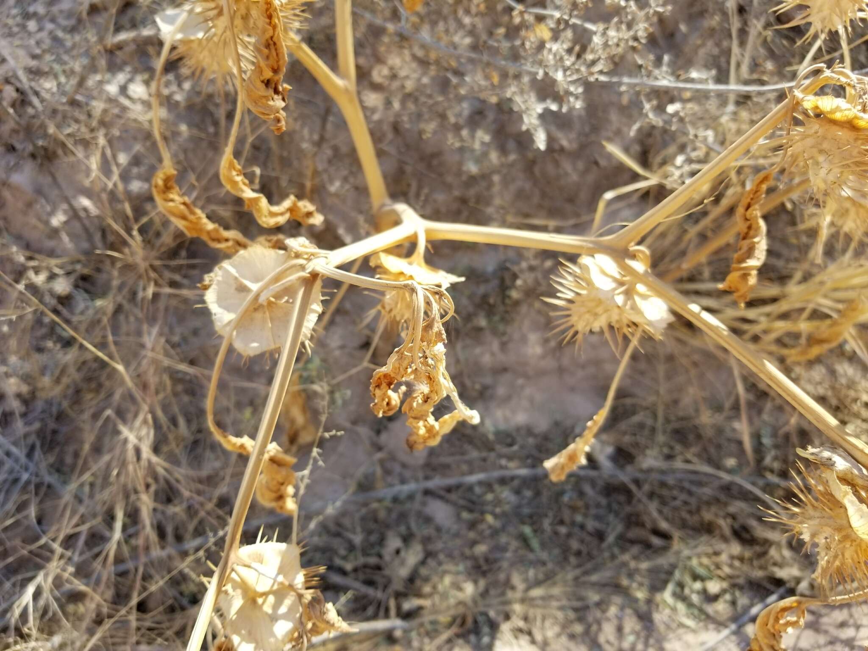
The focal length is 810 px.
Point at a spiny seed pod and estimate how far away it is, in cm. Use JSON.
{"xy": [605, 300], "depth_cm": 25.6}
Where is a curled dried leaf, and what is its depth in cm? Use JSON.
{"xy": [421, 387], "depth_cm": 22.5}
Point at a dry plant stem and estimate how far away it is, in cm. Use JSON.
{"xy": [707, 173], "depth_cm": 24.1}
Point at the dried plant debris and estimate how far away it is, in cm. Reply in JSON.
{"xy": [749, 241], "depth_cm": 27.0}
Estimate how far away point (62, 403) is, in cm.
36.9
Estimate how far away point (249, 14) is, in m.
0.231
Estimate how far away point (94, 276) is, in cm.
37.3
